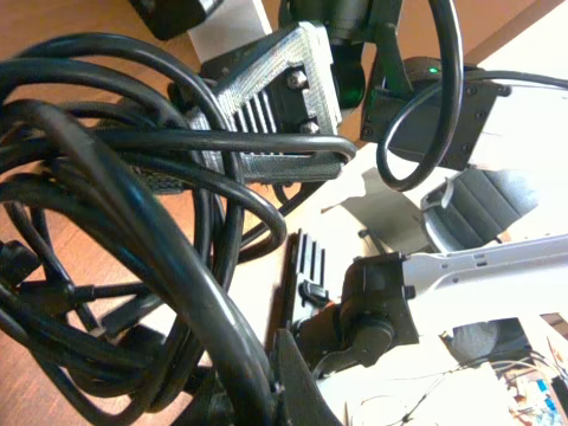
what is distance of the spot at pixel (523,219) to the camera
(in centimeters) Maybe 254.9 cm.
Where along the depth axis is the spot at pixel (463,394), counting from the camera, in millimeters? Around 2195 mm.
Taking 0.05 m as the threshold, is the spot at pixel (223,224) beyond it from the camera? Yes.
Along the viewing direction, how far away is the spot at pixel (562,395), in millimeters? Approximately 1035 mm.
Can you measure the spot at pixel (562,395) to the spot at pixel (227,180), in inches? Estimated: 50.7 in.
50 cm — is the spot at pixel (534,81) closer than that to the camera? Yes.
